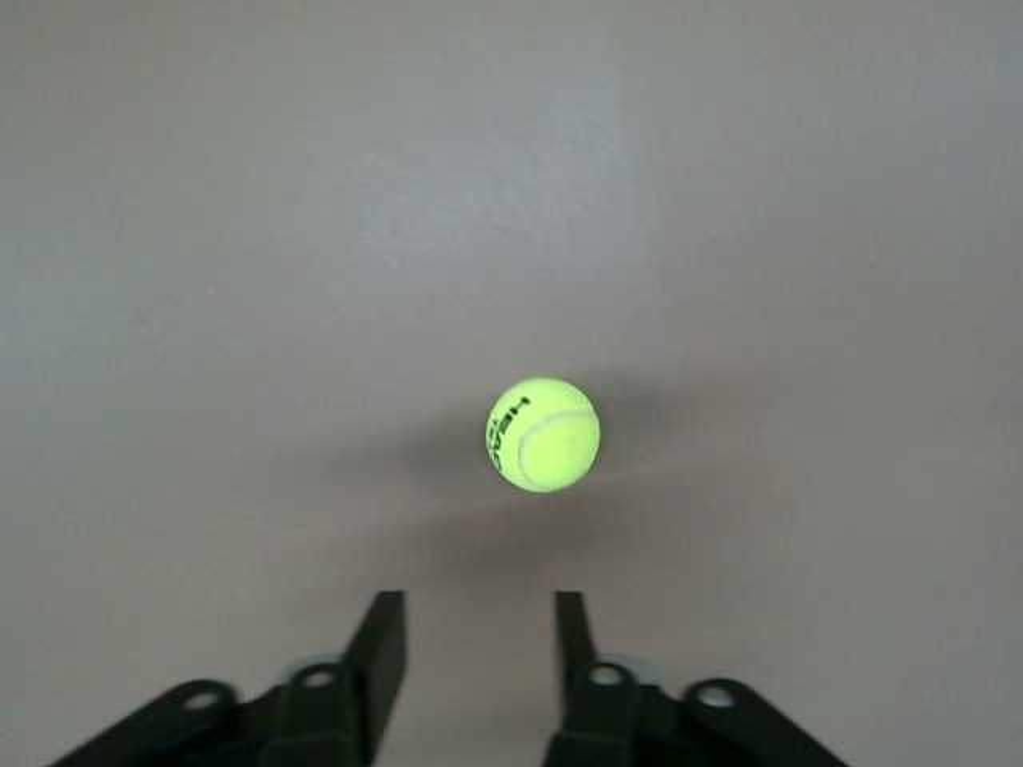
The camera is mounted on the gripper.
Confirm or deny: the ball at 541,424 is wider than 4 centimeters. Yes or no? Yes.
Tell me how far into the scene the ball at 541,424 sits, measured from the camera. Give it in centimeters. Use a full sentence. The ball at 541,424 lies at roughly 32.1 centimeters from the camera.
